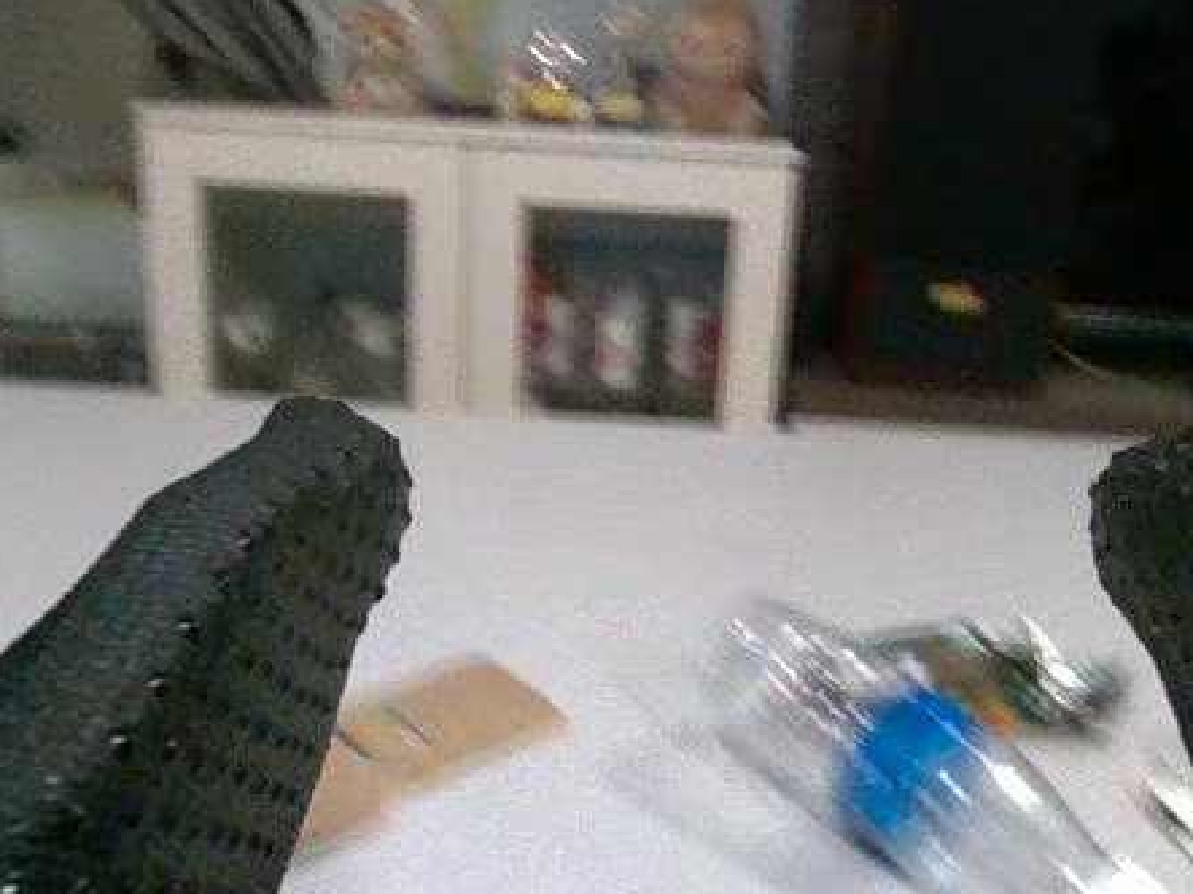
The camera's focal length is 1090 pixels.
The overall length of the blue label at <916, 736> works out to 0.048 m.
